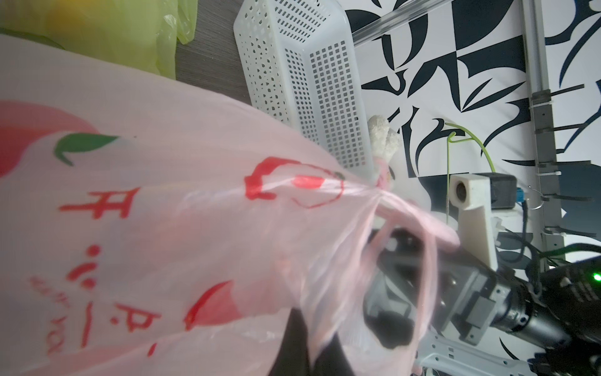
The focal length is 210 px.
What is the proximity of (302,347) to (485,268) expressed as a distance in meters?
0.191

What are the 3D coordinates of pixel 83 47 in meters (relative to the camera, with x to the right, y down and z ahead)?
(-0.142, -0.080, 0.134)

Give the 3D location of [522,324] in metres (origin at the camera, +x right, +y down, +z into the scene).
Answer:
(0.202, 0.126, 0.196)

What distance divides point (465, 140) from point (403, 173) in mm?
191

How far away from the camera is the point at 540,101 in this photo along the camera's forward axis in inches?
19.59

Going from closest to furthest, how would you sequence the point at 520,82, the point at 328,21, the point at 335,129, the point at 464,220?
the point at 464,220 → the point at 328,21 → the point at 335,129 → the point at 520,82

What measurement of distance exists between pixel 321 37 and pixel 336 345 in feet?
1.605

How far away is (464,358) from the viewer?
1.266 ft

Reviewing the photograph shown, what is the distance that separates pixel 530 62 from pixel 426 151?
0.291m

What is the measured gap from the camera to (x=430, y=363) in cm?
39.8

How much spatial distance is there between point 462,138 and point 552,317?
0.529 metres

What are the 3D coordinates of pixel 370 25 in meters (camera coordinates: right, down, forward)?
(0.213, -0.482, 0.696)

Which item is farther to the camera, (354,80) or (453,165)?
(453,165)

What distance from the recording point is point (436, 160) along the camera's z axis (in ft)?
2.161

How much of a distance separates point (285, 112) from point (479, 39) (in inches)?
25.69

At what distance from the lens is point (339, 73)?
451 millimetres

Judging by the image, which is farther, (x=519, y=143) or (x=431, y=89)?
(x=431, y=89)

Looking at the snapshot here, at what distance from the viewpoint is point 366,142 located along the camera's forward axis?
0.469 meters

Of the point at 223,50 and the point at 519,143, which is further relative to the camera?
the point at 519,143

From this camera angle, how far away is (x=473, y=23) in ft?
1.887

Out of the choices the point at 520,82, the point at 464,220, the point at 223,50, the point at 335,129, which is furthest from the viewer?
the point at 520,82

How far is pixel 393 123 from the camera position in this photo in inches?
28.24

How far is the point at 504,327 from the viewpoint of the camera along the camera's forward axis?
0.653 ft
